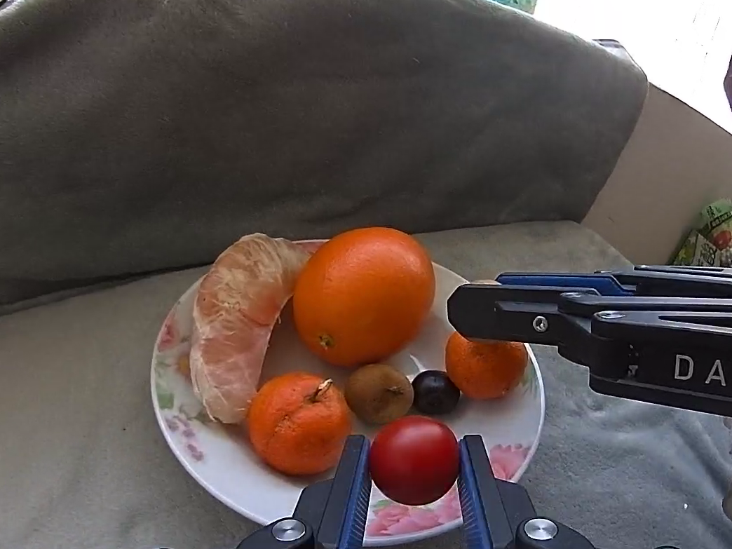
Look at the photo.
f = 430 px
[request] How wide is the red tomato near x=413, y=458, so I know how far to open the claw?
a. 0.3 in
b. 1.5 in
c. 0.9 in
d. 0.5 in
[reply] c
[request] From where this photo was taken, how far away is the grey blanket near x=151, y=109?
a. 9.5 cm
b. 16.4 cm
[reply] b
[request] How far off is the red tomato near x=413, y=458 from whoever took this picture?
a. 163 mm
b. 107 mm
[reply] b
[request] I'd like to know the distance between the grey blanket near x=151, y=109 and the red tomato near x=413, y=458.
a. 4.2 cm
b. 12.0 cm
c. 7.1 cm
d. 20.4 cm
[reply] d
